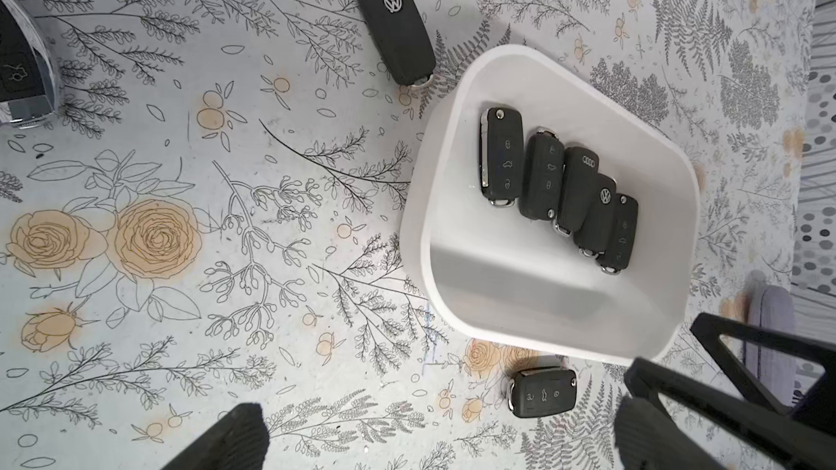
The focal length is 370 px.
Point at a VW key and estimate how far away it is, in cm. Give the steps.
Position in the image: (396, 29)
Endpoints: (373, 40), (422, 20)
Size in the image = √((422 - 373)² + (40 - 20)²) = 53 px
Real size ≈ 3.6 cm
Distance = focal length × real size / size in the image = 370 × 3.6 / 53 = 25.1 cm
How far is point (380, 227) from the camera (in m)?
0.247
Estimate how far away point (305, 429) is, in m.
0.227
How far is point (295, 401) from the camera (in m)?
0.224
